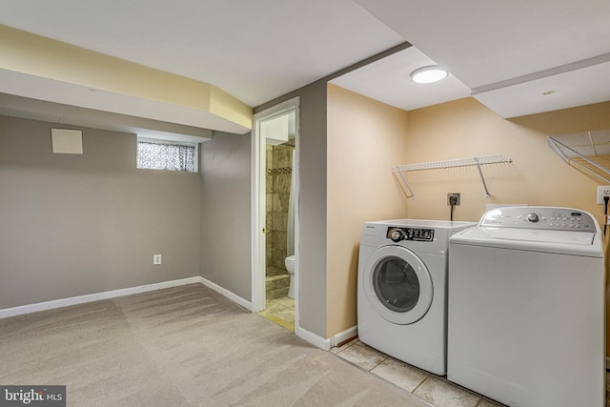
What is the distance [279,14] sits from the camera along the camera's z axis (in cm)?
144

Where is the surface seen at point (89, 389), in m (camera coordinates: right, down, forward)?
(-1.28, 1.10, 1.72)

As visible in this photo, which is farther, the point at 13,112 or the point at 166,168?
the point at 166,168

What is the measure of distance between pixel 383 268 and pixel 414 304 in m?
0.32

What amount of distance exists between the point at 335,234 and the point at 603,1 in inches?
68.6

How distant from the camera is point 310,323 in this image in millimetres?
2330

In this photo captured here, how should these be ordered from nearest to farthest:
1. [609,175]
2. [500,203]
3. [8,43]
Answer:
[8,43]
[609,175]
[500,203]

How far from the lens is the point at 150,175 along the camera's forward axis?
3.59 metres

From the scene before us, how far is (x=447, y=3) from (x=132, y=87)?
1909 millimetres

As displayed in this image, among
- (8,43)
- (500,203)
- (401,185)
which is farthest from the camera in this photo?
(401,185)

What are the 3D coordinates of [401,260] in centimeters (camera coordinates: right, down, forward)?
(69, 41, 207)

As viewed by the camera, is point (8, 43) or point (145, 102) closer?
point (8, 43)

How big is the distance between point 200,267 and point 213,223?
0.74 metres

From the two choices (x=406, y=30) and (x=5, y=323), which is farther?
(x=5, y=323)

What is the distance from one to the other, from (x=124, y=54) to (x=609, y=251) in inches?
132

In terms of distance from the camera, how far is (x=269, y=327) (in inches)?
102

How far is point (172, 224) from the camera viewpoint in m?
3.77

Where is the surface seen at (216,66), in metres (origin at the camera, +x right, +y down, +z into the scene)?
(-0.60, -0.94, 2.00)

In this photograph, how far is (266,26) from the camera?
1.54 m

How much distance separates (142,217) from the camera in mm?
3543

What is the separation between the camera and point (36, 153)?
291 centimetres

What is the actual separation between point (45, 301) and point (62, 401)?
187 cm

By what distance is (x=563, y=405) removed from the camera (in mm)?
1400
